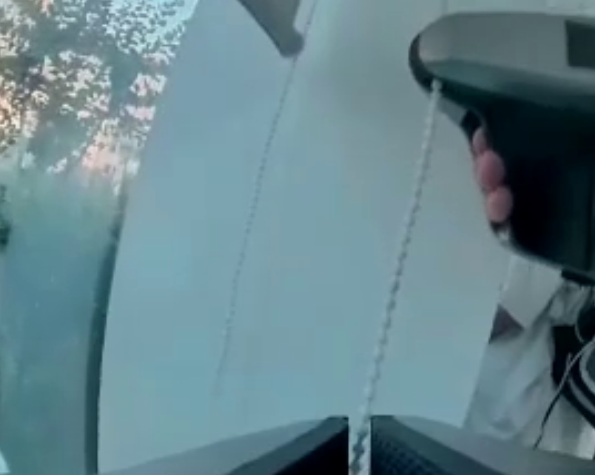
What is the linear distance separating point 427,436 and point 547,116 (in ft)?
0.405

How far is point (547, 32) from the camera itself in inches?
3.32

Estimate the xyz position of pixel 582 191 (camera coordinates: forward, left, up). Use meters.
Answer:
(0.112, -0.121, 0.021)

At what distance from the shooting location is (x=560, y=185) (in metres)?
0.117

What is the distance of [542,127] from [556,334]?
0.524 meters

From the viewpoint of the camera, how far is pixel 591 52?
7.6cm

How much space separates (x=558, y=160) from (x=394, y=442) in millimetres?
129

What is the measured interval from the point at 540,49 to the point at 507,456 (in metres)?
0.124

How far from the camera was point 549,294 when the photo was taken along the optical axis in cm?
45.7

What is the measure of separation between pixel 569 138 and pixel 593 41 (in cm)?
4.3

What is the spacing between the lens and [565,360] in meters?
0.428

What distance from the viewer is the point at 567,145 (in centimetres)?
11.0

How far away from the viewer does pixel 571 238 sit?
0.118 m

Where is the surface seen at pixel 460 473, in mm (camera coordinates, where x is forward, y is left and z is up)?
(57, -34, -51)

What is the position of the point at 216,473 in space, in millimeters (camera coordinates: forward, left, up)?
(66, 20, -53)

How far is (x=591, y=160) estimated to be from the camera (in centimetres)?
10.7

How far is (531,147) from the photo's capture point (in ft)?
0.388

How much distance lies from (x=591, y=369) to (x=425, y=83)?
557 mm
